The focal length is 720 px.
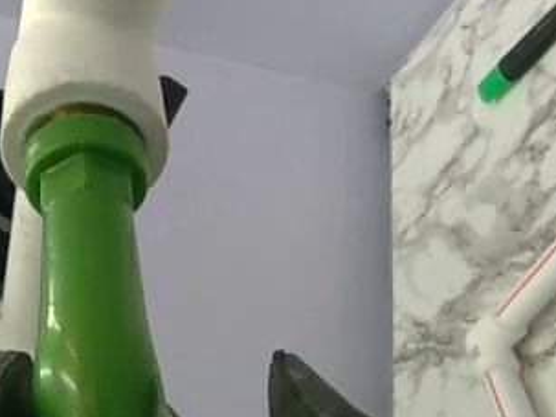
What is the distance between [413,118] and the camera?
2.796 feet

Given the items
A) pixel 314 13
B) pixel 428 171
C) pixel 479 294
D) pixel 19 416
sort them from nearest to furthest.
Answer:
pixel 19 416, pixel 479 294, pixel 428 171, pixel 314 13

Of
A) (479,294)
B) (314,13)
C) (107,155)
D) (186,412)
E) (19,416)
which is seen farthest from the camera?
(314,13)

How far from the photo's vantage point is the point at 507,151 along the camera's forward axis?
0.67 metres

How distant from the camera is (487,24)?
75.0cm

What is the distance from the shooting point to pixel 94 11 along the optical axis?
15.4 centimetres

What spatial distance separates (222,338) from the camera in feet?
2.56

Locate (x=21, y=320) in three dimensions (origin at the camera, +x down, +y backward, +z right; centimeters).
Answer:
(3.6, -22.4, -8.4)

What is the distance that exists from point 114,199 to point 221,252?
68.7 centimetres

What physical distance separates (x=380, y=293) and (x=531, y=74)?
314 millimetres

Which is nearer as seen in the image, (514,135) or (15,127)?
(15,127)

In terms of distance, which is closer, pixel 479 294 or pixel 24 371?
pixel 24 371

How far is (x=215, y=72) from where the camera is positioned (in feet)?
3.02

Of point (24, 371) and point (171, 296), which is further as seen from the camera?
point (171, 296)

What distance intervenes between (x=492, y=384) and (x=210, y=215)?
15.21 inches

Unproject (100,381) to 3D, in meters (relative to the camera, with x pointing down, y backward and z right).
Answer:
(0.026, -0.106, -0.027)

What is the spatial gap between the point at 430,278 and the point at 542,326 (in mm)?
178

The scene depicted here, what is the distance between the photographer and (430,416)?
0.69 meters

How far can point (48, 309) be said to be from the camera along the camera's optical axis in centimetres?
12.1

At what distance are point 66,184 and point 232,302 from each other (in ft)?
2.21

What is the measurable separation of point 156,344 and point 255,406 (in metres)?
0.13

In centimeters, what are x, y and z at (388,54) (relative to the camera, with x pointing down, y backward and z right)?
(-18.6, -92.6, 13.0)

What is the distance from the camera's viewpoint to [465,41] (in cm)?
78.5
